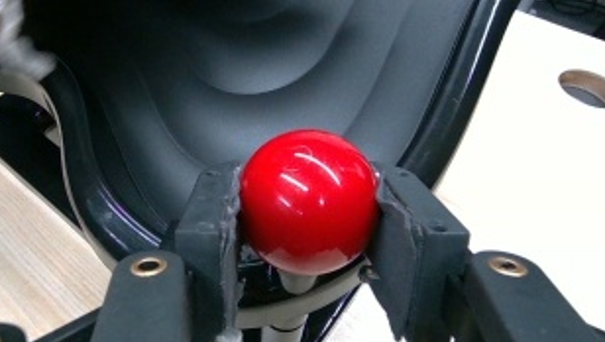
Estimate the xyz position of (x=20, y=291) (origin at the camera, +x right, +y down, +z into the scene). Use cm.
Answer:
(-14.9, 6.4, 21.2)

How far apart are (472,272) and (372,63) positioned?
0.308 feet

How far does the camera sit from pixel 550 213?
28.5cm

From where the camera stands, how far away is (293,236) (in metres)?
0.084

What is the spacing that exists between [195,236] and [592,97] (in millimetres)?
420

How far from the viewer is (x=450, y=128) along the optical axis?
0.115 meters

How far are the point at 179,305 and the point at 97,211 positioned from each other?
6.6cm

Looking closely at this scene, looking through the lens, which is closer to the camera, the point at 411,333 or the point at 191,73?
the point at 411,333

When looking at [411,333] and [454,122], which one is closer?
[411,333]

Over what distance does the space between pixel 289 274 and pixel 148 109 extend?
0.097 metres

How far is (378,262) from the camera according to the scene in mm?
92

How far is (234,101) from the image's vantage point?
0.159 metres

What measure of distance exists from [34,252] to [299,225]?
21.1 cm

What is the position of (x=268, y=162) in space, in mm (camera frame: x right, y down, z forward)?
(-7, -2, 89)

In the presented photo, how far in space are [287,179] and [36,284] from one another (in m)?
0.200

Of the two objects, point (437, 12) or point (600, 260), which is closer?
point (437, 12)

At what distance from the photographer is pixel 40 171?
0.253 metres

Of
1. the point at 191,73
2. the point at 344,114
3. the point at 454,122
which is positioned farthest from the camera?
the point at 191,73

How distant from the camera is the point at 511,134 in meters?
0.330

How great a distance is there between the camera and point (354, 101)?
0.466 feet

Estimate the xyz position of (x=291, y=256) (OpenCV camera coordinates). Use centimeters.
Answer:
(-0.2, 1.7, 8.5)

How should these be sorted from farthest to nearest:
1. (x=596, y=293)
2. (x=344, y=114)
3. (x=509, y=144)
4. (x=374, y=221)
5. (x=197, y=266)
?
1. (x=509, y=144)
2. (x=596, y=293)
3. (x=344, y=114)
4. (x=374, y=221)
5. (x=197, y=266)

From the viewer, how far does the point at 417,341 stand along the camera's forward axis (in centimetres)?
7.8
